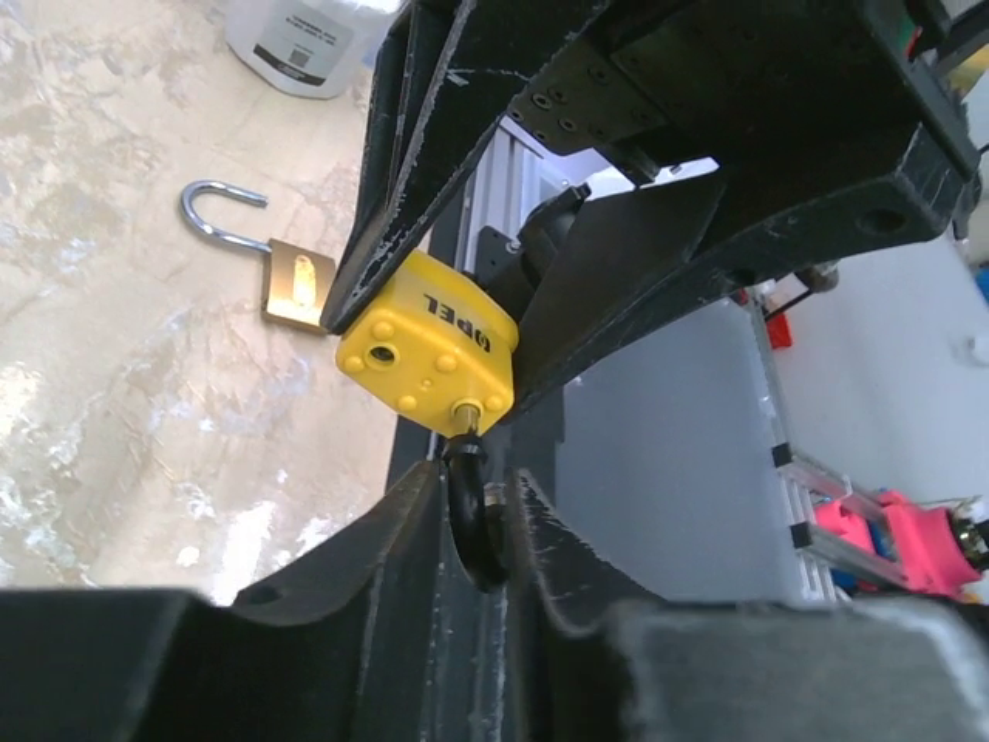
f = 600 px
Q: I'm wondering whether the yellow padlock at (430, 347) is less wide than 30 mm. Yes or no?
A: No.
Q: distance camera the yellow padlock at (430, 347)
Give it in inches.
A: 5.7 in.
